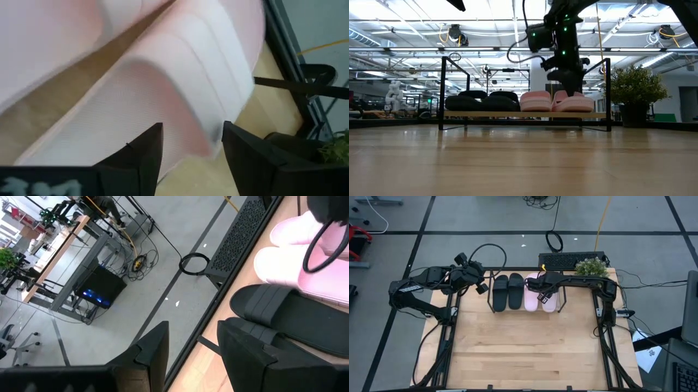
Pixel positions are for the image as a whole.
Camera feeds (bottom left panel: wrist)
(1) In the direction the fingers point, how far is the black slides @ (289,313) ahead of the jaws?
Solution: 21.6 centimeters in the pointing direction.
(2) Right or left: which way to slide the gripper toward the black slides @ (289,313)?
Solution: Easy: right.
